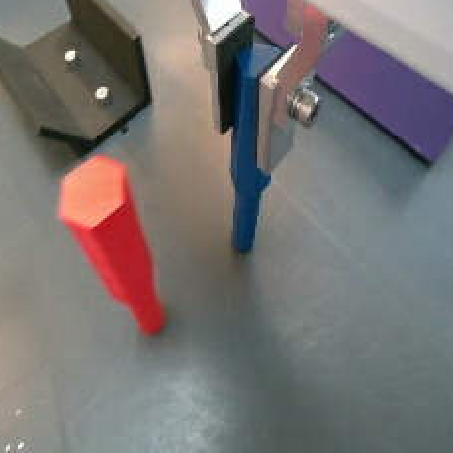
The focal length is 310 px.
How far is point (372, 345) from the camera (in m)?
0.18
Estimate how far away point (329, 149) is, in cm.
24.3
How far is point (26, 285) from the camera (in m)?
0.19
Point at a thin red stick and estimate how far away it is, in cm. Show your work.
Location: (113, 244)
Edges: (85, 256), (145, 238)
Span in pixels = √((145 − 85)² + (256 − 238)²) = 63 px
True span ≈ 2.3 cm
Distance = focal length × true span ÷ span in pixels = 310 × 2.3 ÷ 63 = 11.3 cm
